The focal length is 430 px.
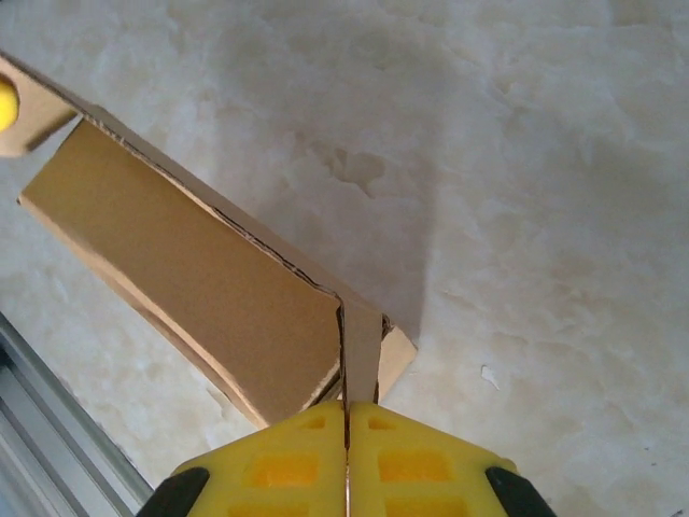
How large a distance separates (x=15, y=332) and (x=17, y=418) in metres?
0.073

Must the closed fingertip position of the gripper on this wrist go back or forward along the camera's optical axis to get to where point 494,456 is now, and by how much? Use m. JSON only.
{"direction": "back", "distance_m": 0.026}

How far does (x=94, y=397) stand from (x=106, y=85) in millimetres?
271

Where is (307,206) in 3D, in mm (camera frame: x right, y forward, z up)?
(-27, 305, 41)

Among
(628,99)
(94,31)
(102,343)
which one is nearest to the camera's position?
(628,99)

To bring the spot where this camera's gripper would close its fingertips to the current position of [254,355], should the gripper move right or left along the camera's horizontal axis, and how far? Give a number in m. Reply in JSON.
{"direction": "left", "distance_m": 0.030}

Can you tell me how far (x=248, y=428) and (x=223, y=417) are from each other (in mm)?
21

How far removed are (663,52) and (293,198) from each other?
24.9 centimetres

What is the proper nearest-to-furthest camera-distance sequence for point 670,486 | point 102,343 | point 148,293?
point 148,293, point 670,486, point 102,343

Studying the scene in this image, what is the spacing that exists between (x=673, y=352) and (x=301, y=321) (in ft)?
0.713

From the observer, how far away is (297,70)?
0.323 meters

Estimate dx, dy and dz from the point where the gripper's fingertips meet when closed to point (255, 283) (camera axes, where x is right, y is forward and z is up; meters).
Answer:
(-0.030, 0.048, 0.028)

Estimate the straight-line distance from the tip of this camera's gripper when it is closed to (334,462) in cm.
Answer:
2.8

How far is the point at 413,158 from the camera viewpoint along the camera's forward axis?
0.287 m

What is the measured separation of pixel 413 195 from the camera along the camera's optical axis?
0.931ft

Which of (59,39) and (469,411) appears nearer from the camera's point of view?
(469,411)

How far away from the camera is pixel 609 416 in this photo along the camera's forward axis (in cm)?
23.4

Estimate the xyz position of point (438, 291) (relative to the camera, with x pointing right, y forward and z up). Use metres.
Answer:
(0.060, 0.270, -0.018)

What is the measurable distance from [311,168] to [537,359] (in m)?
0.196

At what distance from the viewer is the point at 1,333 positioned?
14.62 inches

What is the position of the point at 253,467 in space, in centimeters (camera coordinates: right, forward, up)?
(-1.5, 6.8, -3.3)

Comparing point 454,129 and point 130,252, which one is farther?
point 454,129

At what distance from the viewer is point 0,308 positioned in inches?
14.77

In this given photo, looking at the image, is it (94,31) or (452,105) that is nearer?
(452,105)

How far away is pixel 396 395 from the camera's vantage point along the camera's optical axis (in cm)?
26.9

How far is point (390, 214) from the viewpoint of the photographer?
11.28 inches

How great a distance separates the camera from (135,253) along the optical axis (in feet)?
0.479
